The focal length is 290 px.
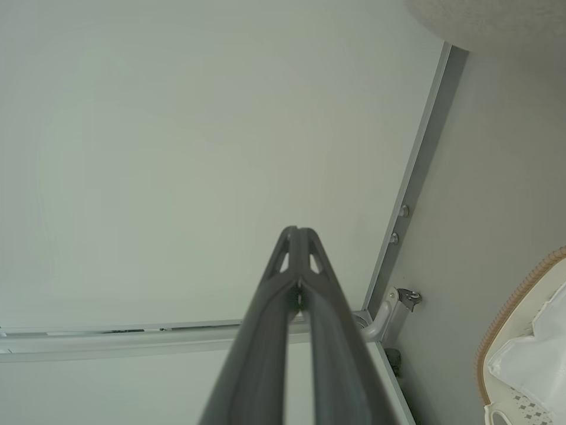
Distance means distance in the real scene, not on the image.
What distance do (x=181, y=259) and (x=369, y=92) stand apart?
620mm

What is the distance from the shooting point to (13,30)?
0.49 m

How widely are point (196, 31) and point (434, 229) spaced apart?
26.79 inches

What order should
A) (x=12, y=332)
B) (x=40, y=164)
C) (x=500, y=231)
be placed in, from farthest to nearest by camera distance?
(x=12, y=332), (x=40, y=164), (x=500, y=231)

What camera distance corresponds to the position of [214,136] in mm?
630

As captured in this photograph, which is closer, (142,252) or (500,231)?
(500,231)

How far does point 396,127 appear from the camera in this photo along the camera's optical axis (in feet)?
2.11

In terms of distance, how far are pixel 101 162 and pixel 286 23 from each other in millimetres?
479

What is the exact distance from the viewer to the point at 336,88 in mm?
594

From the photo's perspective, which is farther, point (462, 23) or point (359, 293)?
point (359, 293)

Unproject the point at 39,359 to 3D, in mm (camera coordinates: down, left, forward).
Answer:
(380, 632, 735)

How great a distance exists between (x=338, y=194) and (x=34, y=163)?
0.68m

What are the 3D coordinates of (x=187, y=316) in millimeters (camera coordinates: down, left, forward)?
(320, 293, 896)

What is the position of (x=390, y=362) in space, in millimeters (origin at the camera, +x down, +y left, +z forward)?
(453, -323, 858)

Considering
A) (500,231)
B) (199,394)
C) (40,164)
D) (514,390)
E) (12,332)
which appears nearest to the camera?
(514,390)

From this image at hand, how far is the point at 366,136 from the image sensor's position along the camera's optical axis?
65.1 centimetres

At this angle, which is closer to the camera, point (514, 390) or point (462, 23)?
point (462, 23)

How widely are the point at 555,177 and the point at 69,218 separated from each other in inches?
37.75

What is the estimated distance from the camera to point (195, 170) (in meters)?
0.66

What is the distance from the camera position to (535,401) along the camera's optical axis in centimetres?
36.4

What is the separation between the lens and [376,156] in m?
0.68

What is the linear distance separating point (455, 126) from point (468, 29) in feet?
1.49

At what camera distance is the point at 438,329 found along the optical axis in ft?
2.25
